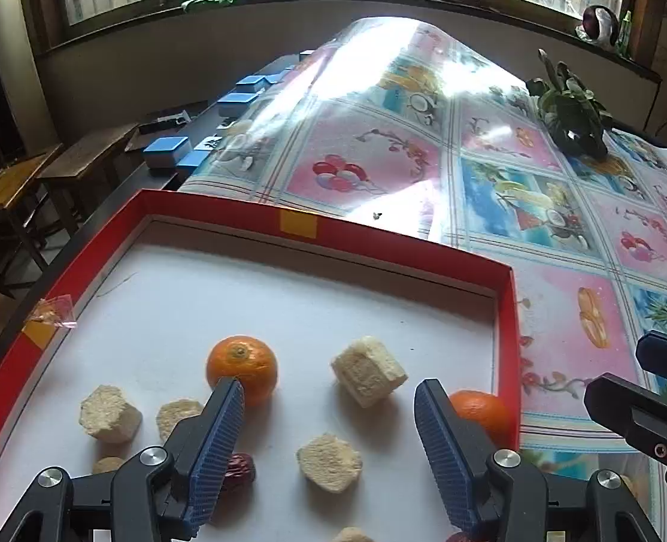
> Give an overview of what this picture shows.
A gripper with dark fingers is held over a shallow box containing orange fruits, pale chunky pieces and a dark red wrinkled item. The box rests on a table with a colorful, shiny covering, and a plant sits farther back. Wooden stools and windows are visible in the background.
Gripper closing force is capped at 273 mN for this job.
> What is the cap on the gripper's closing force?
The closing force is capped at 273 mN.
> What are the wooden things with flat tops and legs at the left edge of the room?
They are stools.
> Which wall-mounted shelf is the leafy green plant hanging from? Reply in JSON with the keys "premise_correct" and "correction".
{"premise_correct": false, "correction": "The leafy green plant is not hanging from a shelf; it is on the table."}
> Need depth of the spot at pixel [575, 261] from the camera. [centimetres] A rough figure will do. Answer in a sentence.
The image puts the spot at pixel [575, 261] at a depth of 25 cm.
